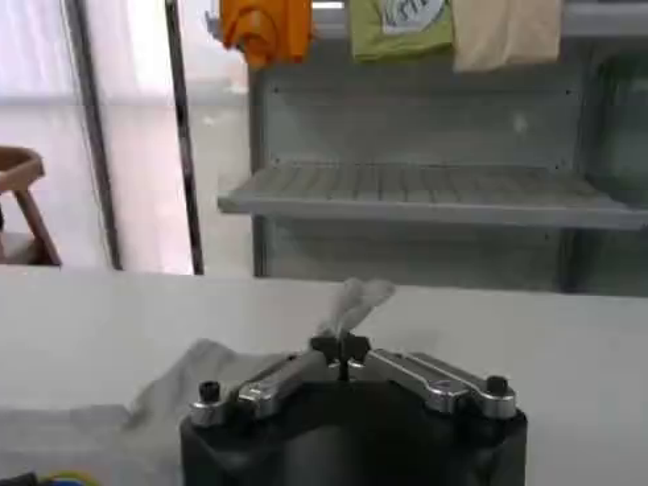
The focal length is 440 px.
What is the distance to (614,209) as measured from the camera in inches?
35.00

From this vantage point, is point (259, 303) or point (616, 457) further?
point (259, 303)

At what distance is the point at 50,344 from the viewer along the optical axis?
0.321 metres

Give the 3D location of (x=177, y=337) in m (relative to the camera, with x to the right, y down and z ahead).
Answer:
(-0.111, 0.071, 0.330)

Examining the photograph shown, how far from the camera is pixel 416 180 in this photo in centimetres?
111.3

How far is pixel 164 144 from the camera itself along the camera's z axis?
1590mm

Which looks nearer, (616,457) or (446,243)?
(616,457)

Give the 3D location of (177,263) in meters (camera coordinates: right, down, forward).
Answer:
(-0.581, 0.081, 1.738)

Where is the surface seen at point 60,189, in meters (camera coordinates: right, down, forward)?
(-1.054, -0.213, 1.748)

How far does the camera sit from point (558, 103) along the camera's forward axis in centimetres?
115.4

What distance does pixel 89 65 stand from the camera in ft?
5.099

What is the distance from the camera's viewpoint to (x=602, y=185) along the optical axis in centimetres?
107.3

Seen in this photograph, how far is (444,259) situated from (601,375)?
1044mm

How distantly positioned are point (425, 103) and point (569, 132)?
39.4 cm

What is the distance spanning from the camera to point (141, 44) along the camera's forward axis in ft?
4.908

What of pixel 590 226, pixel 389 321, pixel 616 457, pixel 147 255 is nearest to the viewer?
pixel 616 457

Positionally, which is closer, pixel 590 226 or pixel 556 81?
pixel 590 226

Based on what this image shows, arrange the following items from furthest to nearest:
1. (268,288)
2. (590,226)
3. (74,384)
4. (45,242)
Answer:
(45,242)
(590,226)
(268,288)
(74,384)

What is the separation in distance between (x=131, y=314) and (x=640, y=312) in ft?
1.403

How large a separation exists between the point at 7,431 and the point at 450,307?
12.47 inches

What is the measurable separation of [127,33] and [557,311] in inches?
63.69

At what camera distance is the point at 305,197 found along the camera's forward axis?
3.172 ft

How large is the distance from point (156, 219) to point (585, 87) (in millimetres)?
1480
